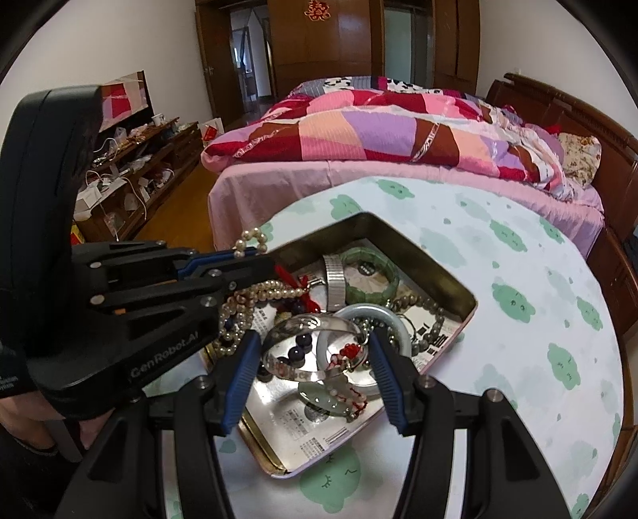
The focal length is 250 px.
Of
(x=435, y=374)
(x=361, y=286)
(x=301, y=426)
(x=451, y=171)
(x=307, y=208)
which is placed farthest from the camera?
(x=451, y=171)

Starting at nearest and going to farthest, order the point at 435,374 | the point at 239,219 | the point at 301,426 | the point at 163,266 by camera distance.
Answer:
1. the point at 163,266
2. the point at 301,426
3. the point at 435,374
4. the point at 239,219

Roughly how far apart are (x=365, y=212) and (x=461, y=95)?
2185 millimetres

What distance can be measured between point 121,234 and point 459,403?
1.72m

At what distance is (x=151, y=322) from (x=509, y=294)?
1.037 feet

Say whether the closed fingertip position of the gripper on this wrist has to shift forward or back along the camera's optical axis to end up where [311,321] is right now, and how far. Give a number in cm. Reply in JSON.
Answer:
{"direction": "back", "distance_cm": 1.9}

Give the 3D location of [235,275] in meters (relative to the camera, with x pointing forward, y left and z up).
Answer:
(0.130, 0.042, -0.001)

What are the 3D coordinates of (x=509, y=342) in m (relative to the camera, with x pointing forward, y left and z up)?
(0.177, -0.198, -0.070)

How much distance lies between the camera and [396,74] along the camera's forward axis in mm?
2588

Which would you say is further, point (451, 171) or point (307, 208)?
point (451, 171)

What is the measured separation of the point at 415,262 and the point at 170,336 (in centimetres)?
21.0

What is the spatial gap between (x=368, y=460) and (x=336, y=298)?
5.30 inches

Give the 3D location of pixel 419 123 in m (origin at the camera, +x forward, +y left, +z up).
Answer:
(0.691, -0.386, 0.532)

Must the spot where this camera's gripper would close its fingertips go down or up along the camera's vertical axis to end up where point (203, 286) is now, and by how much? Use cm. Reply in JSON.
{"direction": "up", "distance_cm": 3.0}

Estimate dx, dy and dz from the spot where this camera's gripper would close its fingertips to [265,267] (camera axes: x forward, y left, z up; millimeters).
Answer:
(23, 30, 40)

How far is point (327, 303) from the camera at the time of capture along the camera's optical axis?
20.5 centimetres

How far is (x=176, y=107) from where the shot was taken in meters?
1.84

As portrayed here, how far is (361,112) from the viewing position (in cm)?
72.6

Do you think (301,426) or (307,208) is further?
(307,208)

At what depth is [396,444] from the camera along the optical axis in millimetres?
140

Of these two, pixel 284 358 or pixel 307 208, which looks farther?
pixel 307 208

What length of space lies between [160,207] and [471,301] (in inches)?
76.86

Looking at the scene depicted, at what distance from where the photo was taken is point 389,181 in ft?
1.16

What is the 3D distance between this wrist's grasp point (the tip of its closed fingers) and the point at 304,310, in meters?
0.07

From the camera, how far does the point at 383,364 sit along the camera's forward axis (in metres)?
0.09

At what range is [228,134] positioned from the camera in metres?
0.79

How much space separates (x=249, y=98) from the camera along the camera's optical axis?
338.6 centimetres
